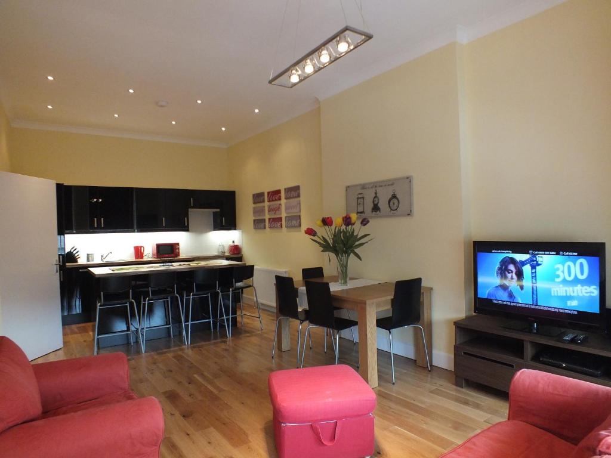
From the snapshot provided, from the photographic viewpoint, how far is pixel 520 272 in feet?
10.0

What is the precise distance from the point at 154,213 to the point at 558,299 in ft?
20.2

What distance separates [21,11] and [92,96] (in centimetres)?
201

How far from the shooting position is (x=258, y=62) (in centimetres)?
421

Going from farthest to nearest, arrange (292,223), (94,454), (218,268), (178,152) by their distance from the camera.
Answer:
(178,152) → (292,223) → (218,268) → (94,454)

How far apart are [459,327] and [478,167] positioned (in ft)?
4.72

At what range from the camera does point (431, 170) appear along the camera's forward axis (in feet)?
12.5

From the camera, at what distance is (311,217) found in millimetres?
5680

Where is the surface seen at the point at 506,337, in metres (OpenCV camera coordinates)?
(1.70, 0.92, 3.31)

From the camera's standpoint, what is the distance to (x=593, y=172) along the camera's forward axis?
2.89 m

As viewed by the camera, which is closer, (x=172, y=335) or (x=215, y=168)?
(x=172, y=335)

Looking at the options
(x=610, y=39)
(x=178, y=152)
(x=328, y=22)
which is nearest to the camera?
(x=610, y=39)

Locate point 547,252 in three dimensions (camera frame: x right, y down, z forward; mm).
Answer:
(1784, 174, 2900)

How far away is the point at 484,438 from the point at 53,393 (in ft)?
7.24

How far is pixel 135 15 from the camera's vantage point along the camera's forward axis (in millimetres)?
3215

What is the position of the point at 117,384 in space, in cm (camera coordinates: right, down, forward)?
(-111, 92, 233)

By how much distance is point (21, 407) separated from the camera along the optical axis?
5.51 feet

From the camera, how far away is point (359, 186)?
456 centimetres

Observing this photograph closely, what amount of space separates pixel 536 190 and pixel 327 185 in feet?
8.08

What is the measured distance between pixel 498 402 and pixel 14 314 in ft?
15.3

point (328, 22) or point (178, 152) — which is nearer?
point (328, 22)

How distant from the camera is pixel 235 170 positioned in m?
7.71

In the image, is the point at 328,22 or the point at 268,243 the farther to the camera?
the point at 268,243
